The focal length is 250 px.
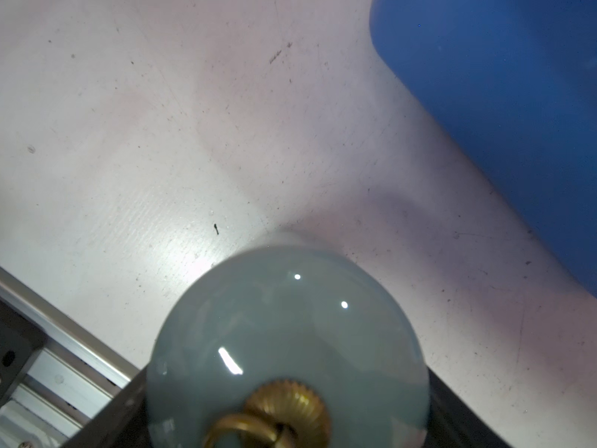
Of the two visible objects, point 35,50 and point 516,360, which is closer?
point 35,50

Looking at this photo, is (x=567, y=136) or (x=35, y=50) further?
(x=35, y=50)

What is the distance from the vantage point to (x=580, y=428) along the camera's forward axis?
192mm

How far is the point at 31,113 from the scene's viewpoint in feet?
0.504

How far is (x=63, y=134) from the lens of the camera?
0.156 metres

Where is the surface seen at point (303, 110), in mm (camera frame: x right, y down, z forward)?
(3, -69, 163)

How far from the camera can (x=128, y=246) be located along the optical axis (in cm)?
16.3

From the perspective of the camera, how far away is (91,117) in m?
0.156

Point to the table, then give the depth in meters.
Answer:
(138, 135), 0.158 meters

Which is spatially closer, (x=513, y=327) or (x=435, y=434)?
(x=435, y=434)

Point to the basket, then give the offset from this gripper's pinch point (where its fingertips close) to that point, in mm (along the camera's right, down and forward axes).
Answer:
[545, 135], offset (106, -85, 13)

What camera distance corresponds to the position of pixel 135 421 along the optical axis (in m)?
0.067

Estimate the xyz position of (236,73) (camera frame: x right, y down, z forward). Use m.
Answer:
(-0.040, -0.090, 0.159)

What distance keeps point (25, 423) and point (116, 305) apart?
0.323 feet

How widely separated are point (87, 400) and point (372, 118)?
264 millimetres

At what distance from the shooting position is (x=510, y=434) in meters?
0.189

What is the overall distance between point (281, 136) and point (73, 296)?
171mm

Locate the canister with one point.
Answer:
(286, 330)

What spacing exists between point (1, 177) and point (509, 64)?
27.7cm

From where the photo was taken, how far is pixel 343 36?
16.2 cm
